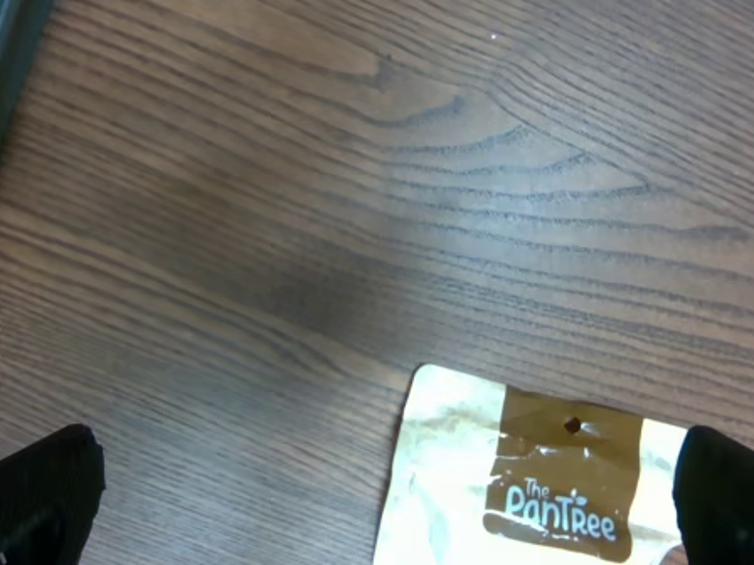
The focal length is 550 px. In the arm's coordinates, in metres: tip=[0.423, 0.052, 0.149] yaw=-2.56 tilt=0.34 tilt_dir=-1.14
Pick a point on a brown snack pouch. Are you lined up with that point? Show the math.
Brown snack pouch: pixel (534, 473)
Where the gripper would land: (361, 296)
Offset right in the image ≈ 0.084 m
Offset up in the image ≈ -0.089 m
Image right, in the arm's axes = (cos(yaw), sin(yaw)) = (cos(-2.56), sin(-2.56)) = (-0.836, -0.549)
Image up, in the arm's axes = (-sin(yaw), cos(yaw)) = (0.549, -0.836)
Move = offset right × image right + offset up × image up = 0.084 × (-0.836, -0.549) + (-0.089) × (0.549, -0.836) = (-0.119, 0.028) m
New position = tip + move = (0.423, 0.052) + (-0.119, 0.028) = (0.304, 0.080) m
Distance to move = √((-0.119)² + 0.028²) = 0.122 m
Lined up (within 0.02 m)? 0.122 ≥ 0.02, so no
